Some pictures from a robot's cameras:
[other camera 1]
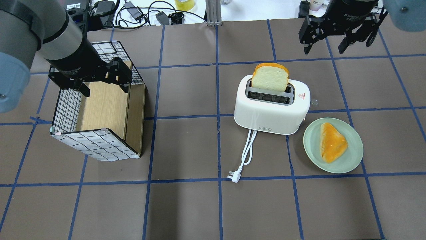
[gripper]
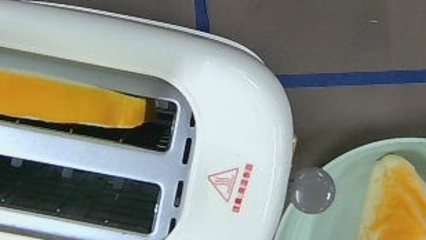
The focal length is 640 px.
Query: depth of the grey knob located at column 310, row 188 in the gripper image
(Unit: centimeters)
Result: 33.6 centimeters.
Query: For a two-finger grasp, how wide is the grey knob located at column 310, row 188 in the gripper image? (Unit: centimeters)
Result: 2.5 centimeters.
